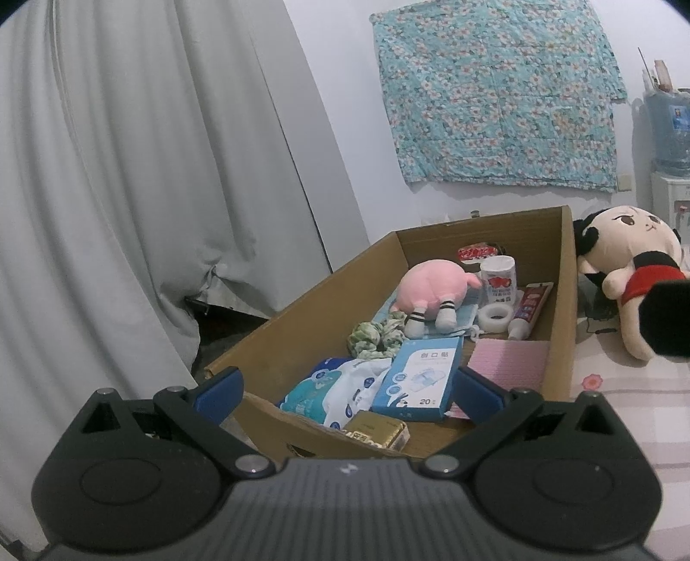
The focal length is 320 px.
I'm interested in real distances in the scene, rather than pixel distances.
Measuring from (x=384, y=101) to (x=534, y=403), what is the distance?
6.310ft

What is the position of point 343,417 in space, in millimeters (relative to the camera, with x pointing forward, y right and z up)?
(282, -3, -110)

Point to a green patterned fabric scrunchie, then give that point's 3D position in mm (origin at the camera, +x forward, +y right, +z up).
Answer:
(377,339), at (403, 38, -53)

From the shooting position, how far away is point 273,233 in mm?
1433

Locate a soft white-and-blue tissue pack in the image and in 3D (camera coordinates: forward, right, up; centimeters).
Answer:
[341,391], at (29.4, -0.6, -8.8)

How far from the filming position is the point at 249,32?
1214 millimetres

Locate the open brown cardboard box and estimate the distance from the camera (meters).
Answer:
[302,302], 0.364 meters

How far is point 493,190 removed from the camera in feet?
5.11

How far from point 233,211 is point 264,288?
0.37 metres

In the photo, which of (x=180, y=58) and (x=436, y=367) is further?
(x=180, y=58)

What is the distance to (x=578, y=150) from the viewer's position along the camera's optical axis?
1.19 meters

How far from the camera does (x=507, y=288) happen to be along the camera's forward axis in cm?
38.1

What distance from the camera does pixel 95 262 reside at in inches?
30.98

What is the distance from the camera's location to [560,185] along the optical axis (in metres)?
1.33

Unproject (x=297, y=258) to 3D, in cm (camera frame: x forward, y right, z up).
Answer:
(151.9, -23.5, 17.9)

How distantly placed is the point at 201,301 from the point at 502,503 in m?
1.49

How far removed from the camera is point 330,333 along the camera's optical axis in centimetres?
39.0

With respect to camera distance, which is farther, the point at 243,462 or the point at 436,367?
the point at 436,367

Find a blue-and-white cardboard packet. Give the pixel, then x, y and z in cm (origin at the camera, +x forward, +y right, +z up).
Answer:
(421, 378), at (31.3, 7.3, -8.1)

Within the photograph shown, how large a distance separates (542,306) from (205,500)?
0.41 m

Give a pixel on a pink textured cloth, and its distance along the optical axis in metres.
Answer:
[509,363], 0.280 metres

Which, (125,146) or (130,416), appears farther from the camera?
(125,146)
